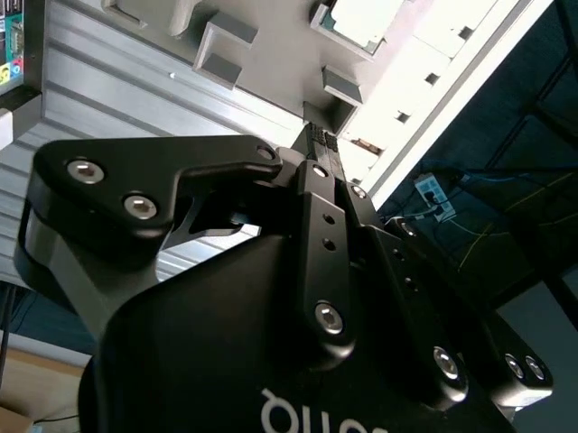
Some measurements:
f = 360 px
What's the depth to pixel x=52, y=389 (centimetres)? 96.4 cm
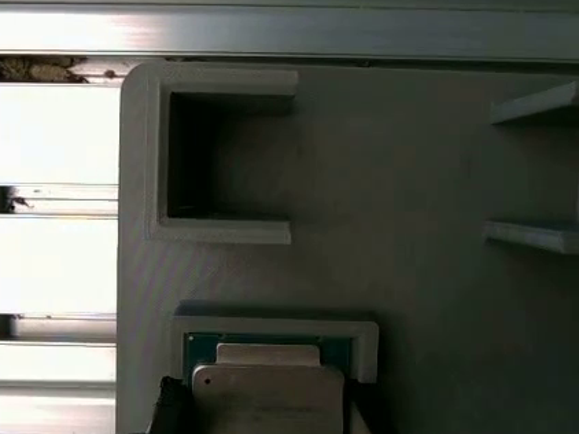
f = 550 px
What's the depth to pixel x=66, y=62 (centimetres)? 16.3 cm
